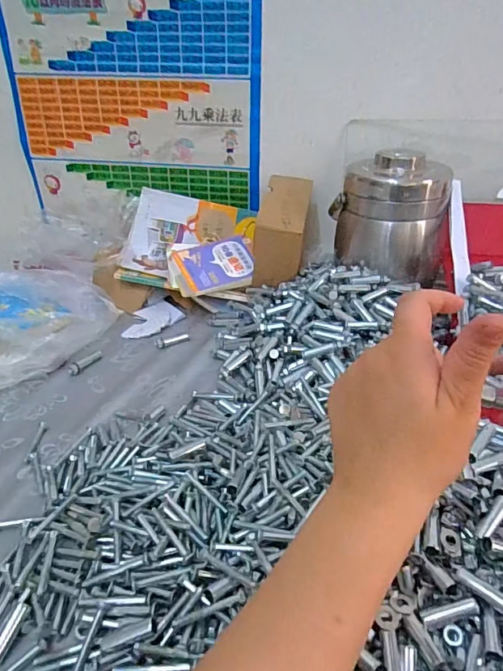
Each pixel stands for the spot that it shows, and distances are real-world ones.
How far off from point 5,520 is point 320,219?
67.4cm

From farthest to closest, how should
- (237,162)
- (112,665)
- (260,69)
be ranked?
(237,162) > (260,69) > (112,665)

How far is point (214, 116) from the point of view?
2.676 ft

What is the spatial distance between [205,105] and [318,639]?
0.807m

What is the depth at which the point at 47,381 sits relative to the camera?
62.0 centimetres

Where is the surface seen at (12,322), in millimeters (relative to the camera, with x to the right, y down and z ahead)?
(-353, -19, 690)

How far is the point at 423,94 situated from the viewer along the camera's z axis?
0.754m

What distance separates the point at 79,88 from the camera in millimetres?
832

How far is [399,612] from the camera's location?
12.87 inches

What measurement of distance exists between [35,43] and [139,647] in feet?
3.064

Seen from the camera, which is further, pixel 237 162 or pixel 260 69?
pixel 237 162

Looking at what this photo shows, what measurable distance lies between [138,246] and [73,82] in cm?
32.3

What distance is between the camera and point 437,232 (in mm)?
672

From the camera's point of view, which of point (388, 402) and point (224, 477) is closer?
point (388, 402)

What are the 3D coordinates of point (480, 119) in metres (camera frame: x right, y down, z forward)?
(0.370, -0.349, 0.753)

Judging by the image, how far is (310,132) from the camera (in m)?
0.794

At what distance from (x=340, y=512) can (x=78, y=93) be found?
876 mm

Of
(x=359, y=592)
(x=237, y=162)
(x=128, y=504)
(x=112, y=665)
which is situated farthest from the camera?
(x=237, y=162)

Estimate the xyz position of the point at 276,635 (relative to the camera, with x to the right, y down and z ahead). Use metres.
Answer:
(0.012, 0.143, 0.223)

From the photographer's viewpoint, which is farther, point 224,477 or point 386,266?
point 386,266

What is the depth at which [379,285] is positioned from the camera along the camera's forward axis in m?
0.643

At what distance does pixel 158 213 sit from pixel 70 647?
673 millimetres

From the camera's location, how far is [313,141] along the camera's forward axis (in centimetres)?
80.0
